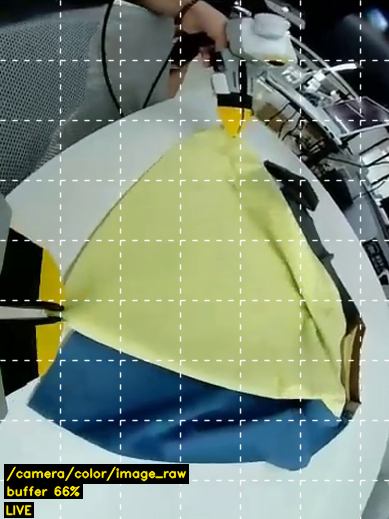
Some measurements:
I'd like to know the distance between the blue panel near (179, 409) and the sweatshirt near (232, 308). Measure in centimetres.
9.6 cm
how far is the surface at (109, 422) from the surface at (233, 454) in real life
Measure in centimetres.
11.1 cm
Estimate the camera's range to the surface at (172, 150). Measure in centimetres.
25.2 cm
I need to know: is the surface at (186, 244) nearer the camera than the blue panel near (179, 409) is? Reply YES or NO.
NO
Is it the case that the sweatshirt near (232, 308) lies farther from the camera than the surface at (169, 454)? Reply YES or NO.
YES
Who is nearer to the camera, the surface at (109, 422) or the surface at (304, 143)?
the surface at (109, 422)
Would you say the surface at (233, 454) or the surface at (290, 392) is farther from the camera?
the surface at (290, 392)
